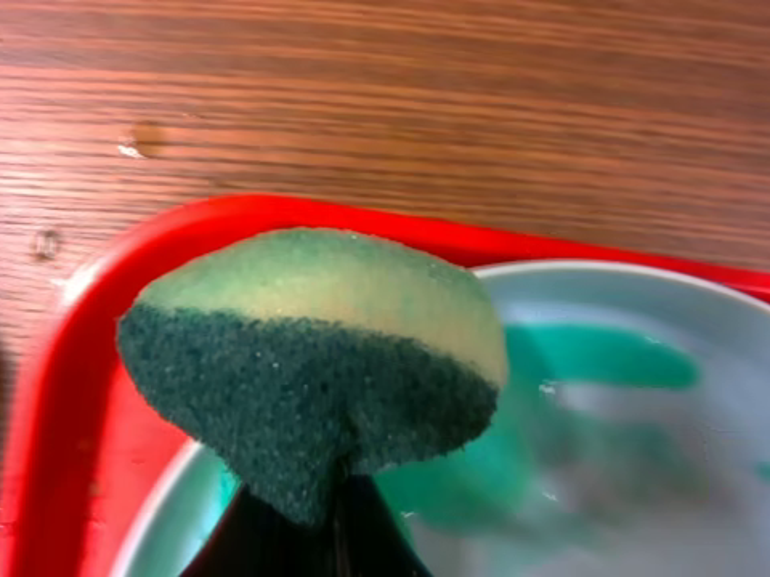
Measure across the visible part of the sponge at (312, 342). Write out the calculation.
Actual size ≈ 3.9 cm
Endpoints: (255, 236), (380, 470)
Apparent size = √((380 - 255)² + (470 - 236)²) = 265 px
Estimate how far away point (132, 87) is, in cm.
12.8
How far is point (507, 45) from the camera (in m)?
0.130
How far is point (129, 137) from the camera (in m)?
0.127
